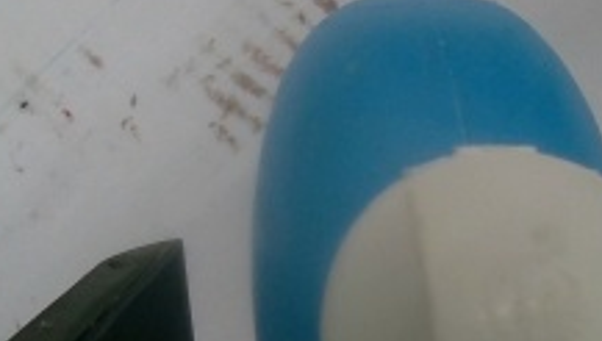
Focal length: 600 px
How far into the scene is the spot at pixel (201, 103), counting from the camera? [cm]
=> 24.7 cm
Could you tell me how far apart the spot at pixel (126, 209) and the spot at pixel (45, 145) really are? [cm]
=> 4.0 cm
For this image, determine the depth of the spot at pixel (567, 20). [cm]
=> 24.2 cm
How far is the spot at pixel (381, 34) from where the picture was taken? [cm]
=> 8.3 cm
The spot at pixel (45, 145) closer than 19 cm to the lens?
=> no
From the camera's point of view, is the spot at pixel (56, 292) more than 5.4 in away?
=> yes
